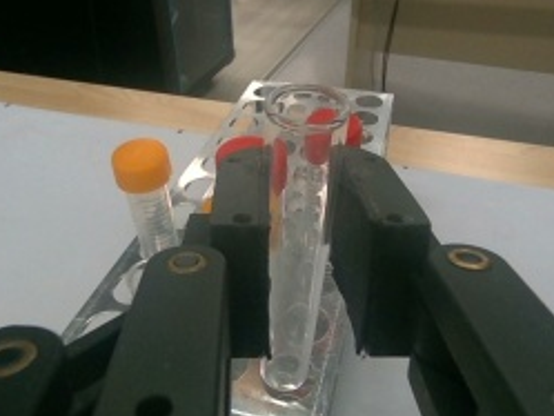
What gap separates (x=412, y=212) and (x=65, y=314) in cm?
25.3

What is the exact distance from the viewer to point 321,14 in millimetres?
2893

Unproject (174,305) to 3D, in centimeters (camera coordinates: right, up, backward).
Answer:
(-1.4, -1.3, -6.4)

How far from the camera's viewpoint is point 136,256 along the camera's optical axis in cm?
21.1

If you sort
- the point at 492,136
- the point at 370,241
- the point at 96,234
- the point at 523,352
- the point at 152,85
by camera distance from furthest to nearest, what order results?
the point at 492,136 → the point at 152,85 → the point at 96,234 → the point at 370,241 → the point at 523,352

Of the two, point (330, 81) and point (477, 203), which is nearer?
point (477, 203)

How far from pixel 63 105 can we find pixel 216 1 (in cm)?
152.0

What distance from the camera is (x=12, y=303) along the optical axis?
0.285m

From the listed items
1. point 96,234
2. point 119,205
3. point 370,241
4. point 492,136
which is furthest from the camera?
point 492,136

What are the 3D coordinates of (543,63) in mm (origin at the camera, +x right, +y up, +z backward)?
(731, 397, -1327)

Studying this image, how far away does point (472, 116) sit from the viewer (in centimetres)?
184.4

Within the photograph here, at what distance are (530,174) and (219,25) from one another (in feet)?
5.737

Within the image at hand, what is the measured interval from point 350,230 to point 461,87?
7.064 ft

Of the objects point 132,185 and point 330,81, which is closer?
point 132,185

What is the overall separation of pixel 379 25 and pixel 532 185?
3.826ft

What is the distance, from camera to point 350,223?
0.089 meters

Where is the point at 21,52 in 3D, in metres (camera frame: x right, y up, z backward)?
(-0.683, 0.415, -1.254)

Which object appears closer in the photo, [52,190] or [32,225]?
[32,225]

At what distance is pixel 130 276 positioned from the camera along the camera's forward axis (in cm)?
20.4

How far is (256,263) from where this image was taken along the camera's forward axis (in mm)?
80

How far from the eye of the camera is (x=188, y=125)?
19.06 inches

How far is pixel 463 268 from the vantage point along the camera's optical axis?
7.3 cm

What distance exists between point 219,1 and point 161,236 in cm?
190.4
